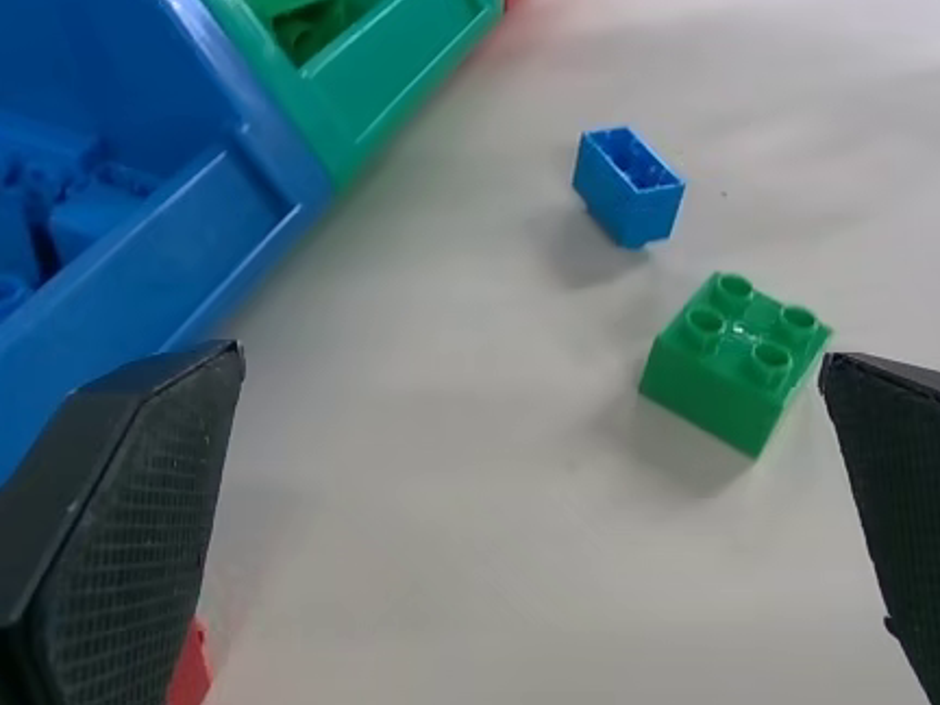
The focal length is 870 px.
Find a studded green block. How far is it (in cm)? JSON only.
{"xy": [736, 362], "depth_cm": 19.3}
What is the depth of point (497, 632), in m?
0.160
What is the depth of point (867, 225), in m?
0.259
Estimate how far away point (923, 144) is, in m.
0.295
